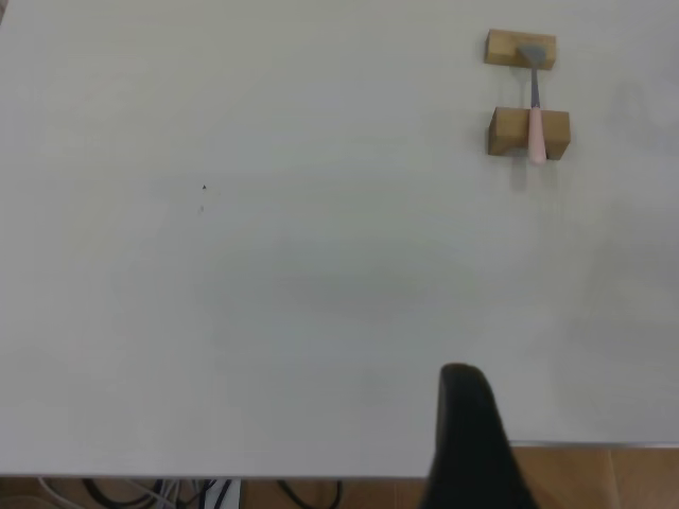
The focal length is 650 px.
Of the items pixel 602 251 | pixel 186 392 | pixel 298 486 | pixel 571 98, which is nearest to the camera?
pixel 186 392

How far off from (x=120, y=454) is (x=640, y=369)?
369 mm

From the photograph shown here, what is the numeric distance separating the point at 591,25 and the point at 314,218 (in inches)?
12.45

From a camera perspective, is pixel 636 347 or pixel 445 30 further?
pixel 445 30

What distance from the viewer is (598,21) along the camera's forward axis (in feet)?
1.960

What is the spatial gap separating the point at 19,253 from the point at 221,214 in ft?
0.504

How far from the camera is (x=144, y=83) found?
565mm

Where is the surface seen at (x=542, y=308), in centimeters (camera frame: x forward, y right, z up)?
(48.9, 14.7, -3.4)

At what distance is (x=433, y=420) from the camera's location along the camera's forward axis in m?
0.455

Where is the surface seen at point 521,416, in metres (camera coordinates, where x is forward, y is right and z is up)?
(0.457, 0.122, -0.108)

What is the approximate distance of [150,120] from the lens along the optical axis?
0.550 meters

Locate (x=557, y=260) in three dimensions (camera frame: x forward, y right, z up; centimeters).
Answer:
(50.4, 16.3, 0.1)

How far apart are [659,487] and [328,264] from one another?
43.99 inches

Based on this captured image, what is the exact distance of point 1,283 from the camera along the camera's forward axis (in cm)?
49.1

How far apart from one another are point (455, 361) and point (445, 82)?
24.9 centimetres

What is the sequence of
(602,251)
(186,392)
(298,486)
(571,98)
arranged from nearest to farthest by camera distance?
(186,392) → (602,251) → (571,98) → (298,486)

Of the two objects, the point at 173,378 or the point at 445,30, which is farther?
the point at 445,30

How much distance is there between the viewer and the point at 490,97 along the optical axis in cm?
56.3

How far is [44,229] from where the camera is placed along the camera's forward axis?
50.9 centimetres

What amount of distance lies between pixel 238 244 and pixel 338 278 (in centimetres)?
8.3

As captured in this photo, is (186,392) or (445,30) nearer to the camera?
(186,392)

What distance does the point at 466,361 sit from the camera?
18.59 inches

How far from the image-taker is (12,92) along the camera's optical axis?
1.834 ft
